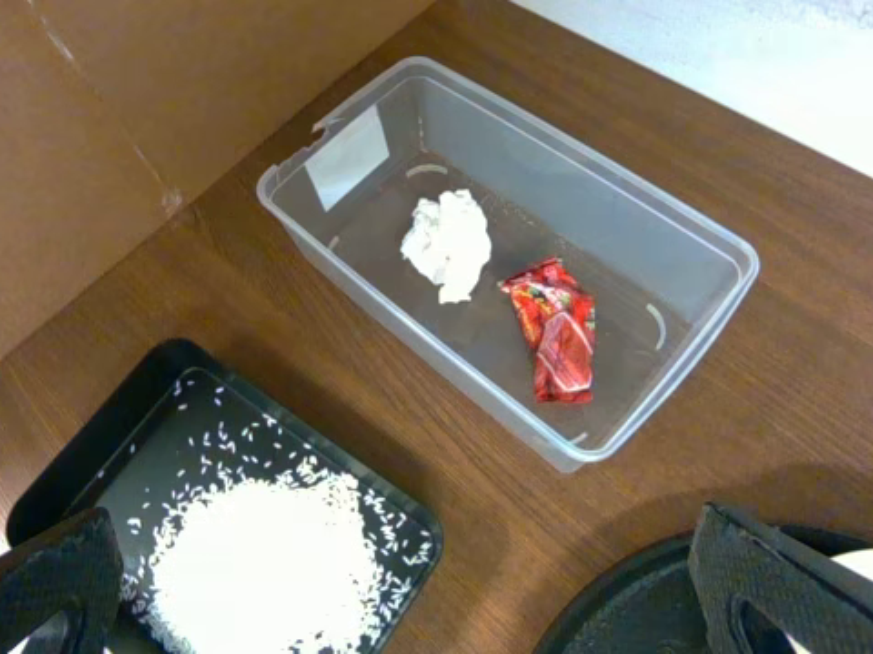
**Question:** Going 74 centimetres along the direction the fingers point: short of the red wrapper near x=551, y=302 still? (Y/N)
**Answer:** N.

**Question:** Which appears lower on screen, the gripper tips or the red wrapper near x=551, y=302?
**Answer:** The gripper tips.

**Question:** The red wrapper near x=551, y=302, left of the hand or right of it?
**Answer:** Right.

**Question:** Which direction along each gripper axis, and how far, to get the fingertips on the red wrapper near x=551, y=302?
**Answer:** Right: 10.4 centimetres, down: 10.5 centimetres and forward: 33.5 centimetres.

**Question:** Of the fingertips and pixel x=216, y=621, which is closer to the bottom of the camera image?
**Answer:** Pixel x=216, y=621.

